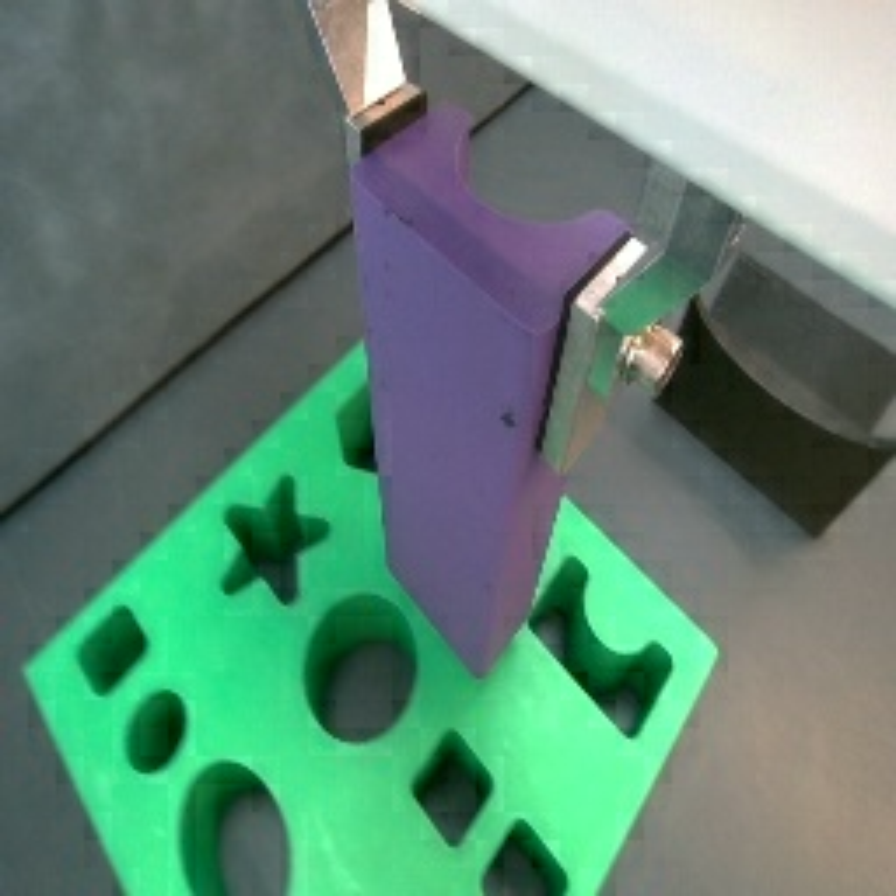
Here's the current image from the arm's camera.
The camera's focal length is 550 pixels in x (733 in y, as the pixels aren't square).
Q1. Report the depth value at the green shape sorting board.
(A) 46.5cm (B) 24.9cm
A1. (B)

